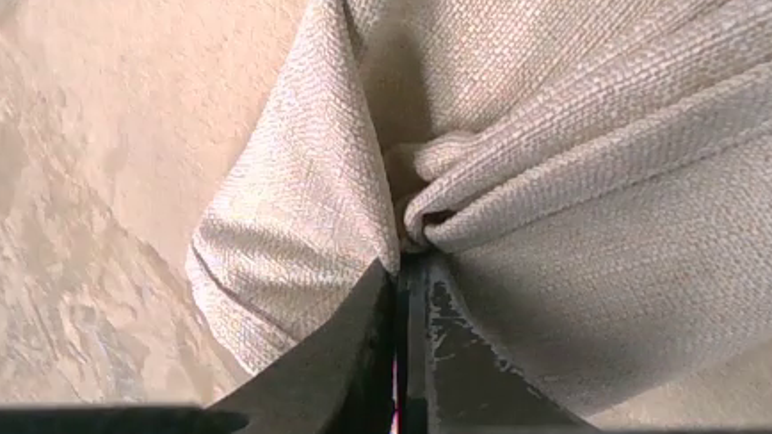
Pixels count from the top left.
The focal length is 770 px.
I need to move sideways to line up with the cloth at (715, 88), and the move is 4.2 cm to the right.
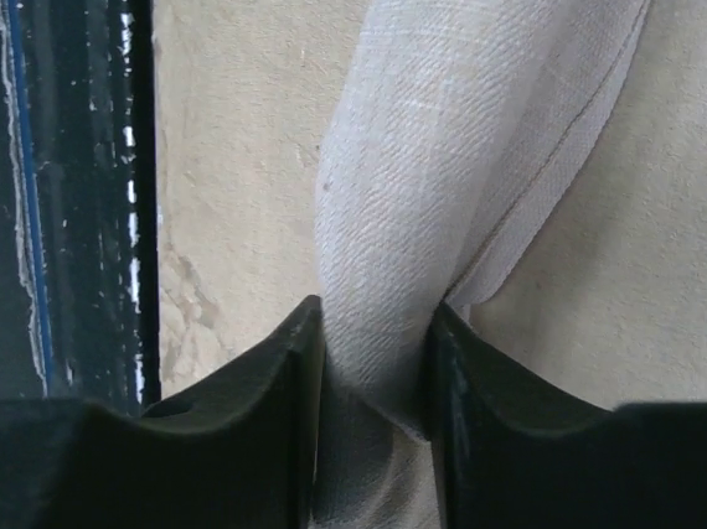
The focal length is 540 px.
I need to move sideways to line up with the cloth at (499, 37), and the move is 2.4 cm to the right.
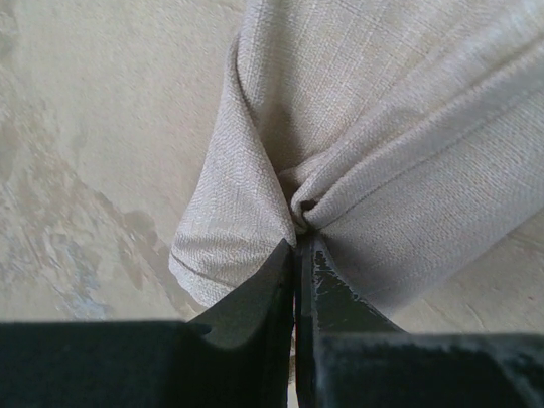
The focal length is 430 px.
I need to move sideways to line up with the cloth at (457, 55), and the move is 4.1 cm to the right.
